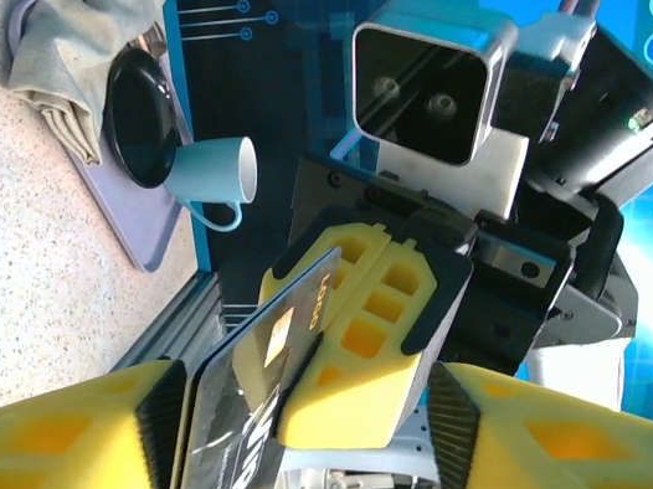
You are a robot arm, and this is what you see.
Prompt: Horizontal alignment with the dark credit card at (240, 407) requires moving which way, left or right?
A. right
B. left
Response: B

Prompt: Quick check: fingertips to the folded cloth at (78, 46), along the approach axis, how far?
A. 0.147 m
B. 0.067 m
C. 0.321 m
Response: C

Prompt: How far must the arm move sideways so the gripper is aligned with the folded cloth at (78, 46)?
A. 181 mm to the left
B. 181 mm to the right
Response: A

